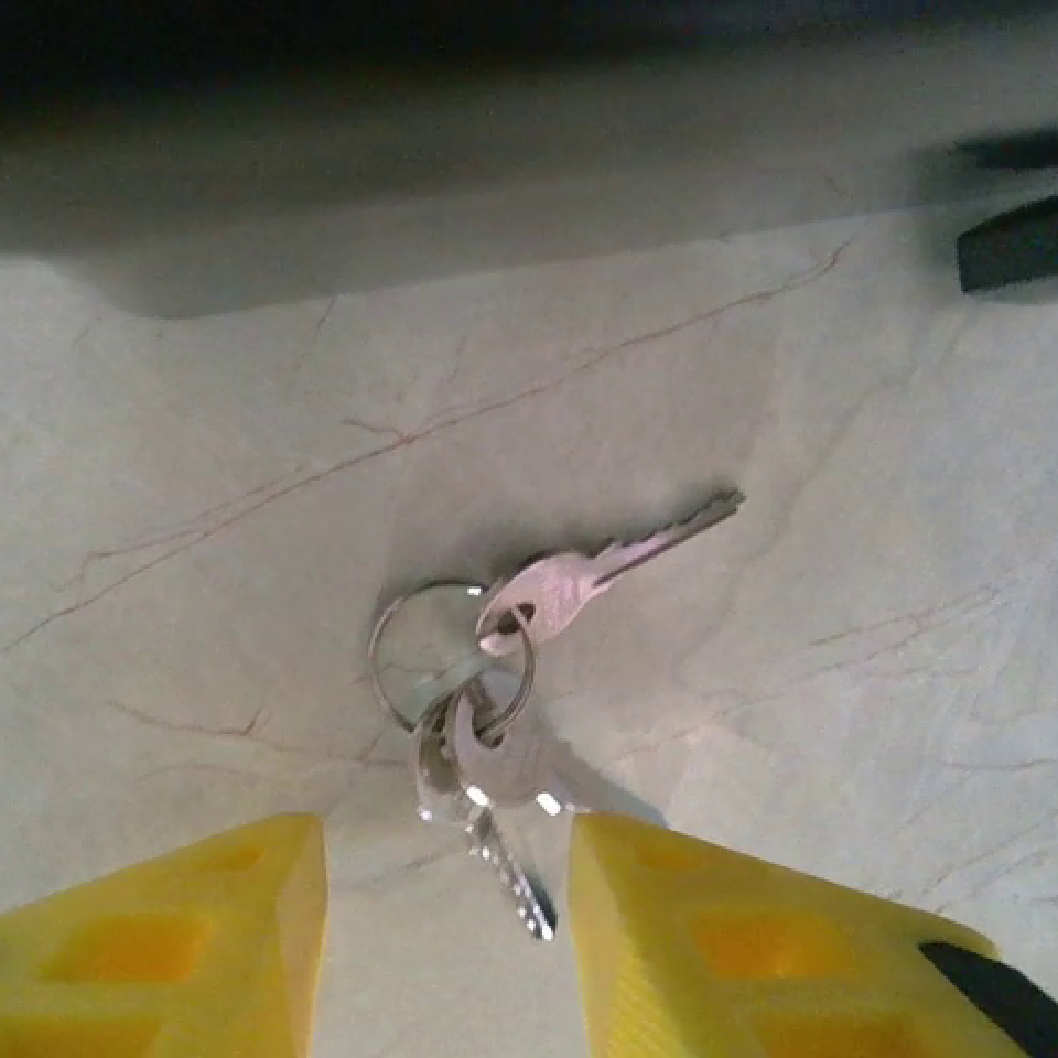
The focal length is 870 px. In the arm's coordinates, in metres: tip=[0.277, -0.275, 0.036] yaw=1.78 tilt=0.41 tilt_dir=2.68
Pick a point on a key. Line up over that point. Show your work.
Key: at (510, 629)
Going straight down, the gripper lands at: (411, 793)
Error right in the image ≈ 0.013 m
Error up in the image ≈ 0.021 m
Image right, in the arm's axes = (cos(yaw), sin(yaw)) = (cos(1.78), sin(1.78)) = (-0.208, 0.978)
Image up, in the arm's axes = (-sin(yaw), cos(yaw)) = (-0.978, -0.208)
Move = error right × image right + error up × image up = 0.013 × (-0.208, 0.978) + 0.021 × (-0.978, -0.208) = (-0.023, 0.008) m
Target = tip + move = (0.277, -0.275) + (-0.023, 0.008) = (0.254, -0.267) m
Length of the move = √((-0.023)² + 0.008²) = 0.024 m
Already lined up (within 0.02 m)? 0.024 ≥ 0.02, so no
